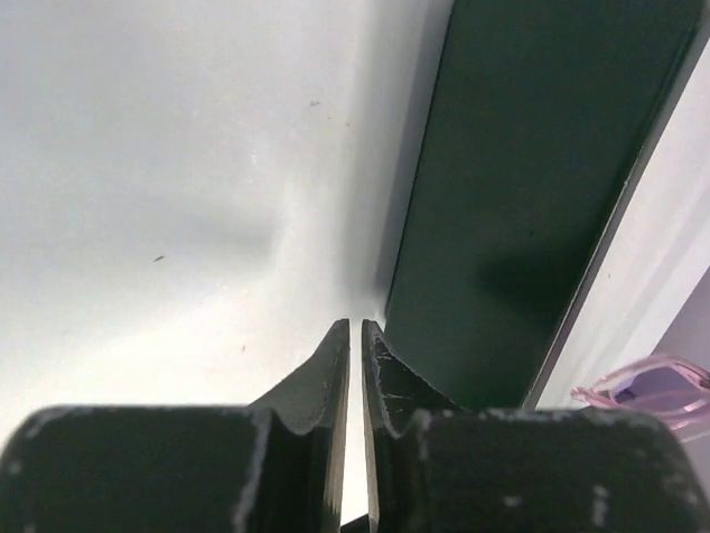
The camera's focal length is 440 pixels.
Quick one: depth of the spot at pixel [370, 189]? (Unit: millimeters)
It's roughly 179 mm from the lens.
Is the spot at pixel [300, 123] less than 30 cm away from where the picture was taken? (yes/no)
Yes.
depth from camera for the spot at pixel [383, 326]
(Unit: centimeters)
Maybe 22.5 cm.
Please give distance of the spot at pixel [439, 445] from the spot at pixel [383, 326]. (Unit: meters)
It's about 0.194 m.
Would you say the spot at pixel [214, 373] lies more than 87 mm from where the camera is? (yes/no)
Yes.
